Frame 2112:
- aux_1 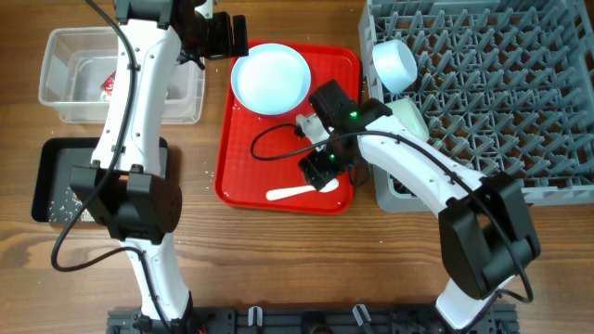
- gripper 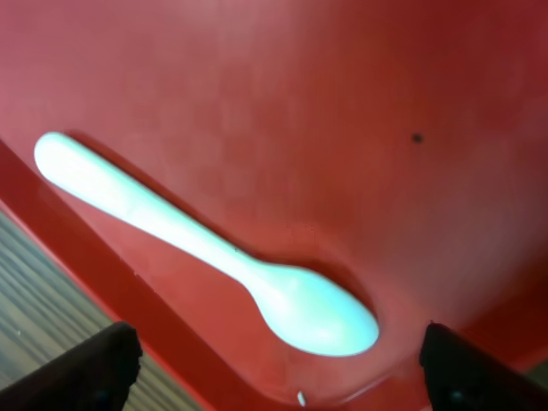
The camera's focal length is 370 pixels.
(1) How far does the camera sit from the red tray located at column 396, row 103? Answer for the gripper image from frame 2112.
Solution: 0.125 meters
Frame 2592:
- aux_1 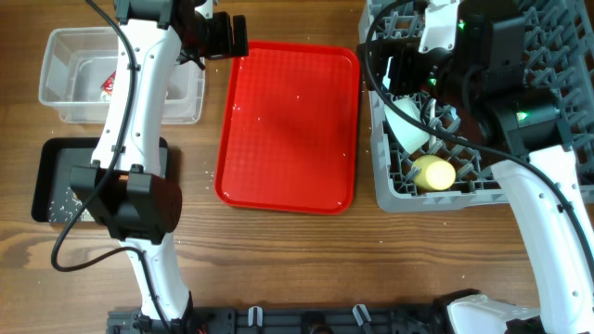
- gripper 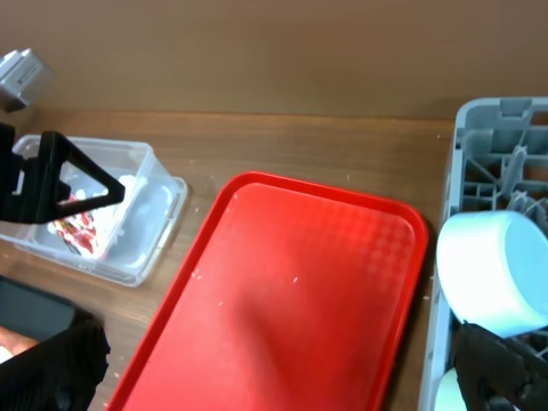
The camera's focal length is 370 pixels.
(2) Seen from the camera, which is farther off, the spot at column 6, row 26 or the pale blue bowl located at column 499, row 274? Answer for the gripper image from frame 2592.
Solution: the spot at column 6, row 26
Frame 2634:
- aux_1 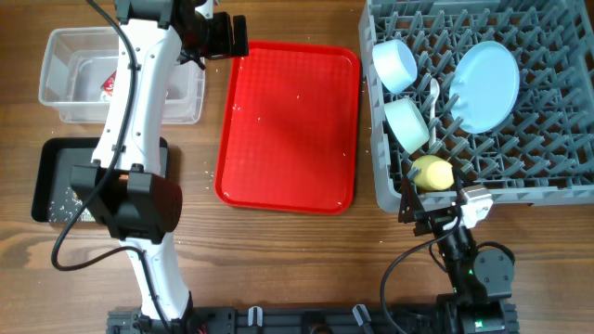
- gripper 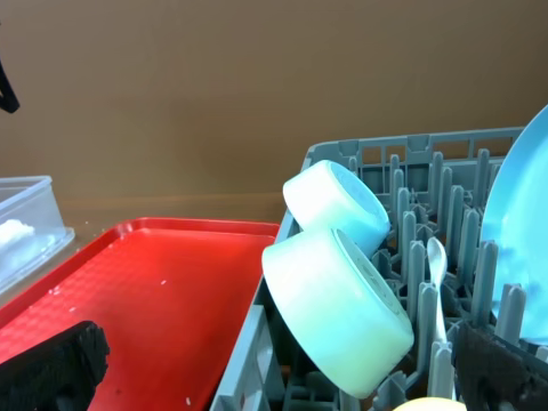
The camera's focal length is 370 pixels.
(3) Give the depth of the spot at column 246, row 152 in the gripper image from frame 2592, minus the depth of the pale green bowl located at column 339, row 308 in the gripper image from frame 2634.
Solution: 0.422 meters
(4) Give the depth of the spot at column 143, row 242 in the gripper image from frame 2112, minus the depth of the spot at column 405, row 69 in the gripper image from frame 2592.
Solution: -0.295 meters
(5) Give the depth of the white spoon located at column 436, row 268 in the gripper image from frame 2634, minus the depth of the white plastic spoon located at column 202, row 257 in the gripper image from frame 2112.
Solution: 0.173 meters
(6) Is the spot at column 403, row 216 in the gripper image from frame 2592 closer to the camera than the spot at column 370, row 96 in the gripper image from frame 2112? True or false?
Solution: false
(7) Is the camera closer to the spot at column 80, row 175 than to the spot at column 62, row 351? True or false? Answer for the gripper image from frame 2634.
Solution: false
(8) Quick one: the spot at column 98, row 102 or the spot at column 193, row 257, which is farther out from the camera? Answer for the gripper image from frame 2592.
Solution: the spot at column 98, row 102
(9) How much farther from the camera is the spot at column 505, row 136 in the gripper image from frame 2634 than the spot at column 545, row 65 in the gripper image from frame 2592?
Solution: 0.085 meters
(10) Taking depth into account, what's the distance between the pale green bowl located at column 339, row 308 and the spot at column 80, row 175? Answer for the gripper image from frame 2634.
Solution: 0.706 meters
